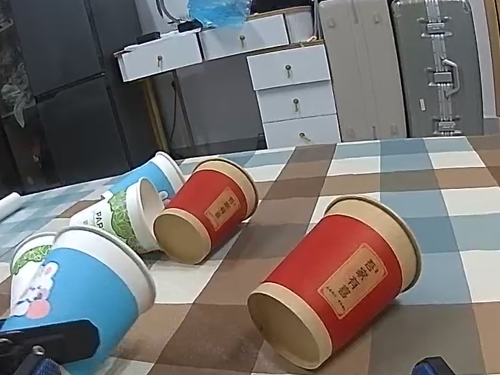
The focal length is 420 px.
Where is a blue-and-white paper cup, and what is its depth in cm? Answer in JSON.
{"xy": [91, 277], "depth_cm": 21.4}
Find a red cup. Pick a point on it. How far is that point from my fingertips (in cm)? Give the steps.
Where the fingertips would meet: pixel (238, 361), depth ≈ 12.9 cm
Red cup: pixel (358, 257), depth ≈ 21.3 cm
Forward = object depth − fingertip depth = 21.3 − 12.9 = 8.4 cm
Right of the fingertips ≈ 6.3 cm
Down from the fingertips ≈ -3.0 cm
Distance = √(forward² + right² + down²) = √(8.4² + 6.3² + (-3.0)²) = 10.9 cm
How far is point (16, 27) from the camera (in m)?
1.882
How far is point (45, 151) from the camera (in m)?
2.353
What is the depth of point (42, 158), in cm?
239.2
